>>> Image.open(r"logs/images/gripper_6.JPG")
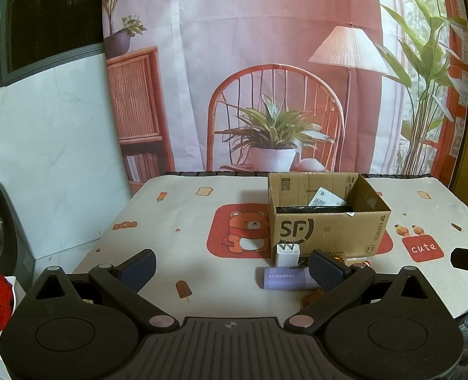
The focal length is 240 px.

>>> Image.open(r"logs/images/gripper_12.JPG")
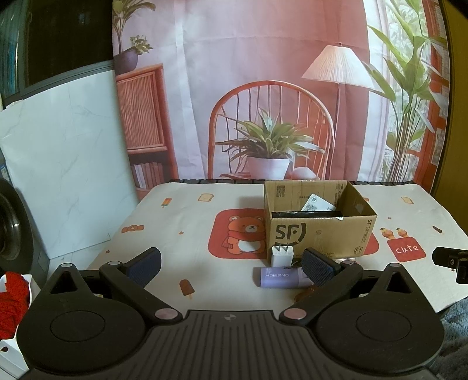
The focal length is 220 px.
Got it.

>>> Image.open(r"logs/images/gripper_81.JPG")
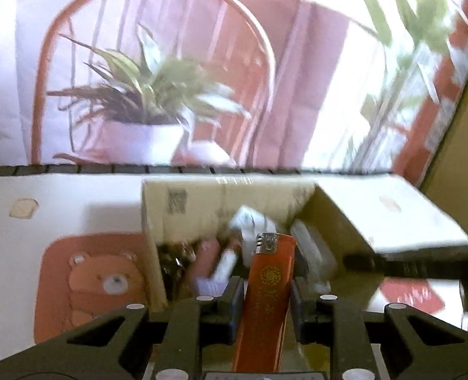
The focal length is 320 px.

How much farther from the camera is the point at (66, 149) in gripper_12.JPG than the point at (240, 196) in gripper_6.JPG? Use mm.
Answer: 330 mm
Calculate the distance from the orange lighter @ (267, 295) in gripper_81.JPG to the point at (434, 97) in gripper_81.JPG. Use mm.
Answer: roughly 749 mm
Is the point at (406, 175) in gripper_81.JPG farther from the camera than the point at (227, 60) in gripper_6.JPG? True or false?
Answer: true
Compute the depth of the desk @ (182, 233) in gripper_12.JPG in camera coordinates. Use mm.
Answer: roughly 500 mm
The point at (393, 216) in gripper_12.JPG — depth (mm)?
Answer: roughly 485 mm
